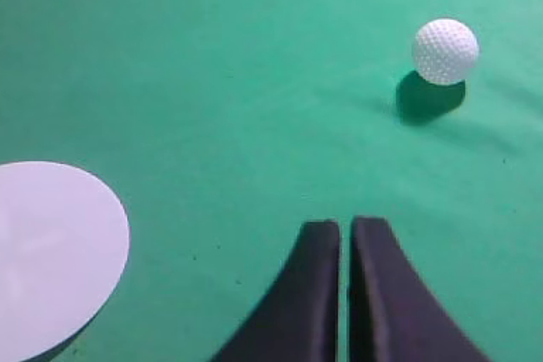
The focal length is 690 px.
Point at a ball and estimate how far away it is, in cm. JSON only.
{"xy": [446, 48], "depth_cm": 40.2}
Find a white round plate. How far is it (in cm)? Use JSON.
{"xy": [3, 265], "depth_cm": 35.5}
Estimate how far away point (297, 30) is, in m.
0.475
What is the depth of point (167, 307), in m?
0.342
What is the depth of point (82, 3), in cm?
51.0
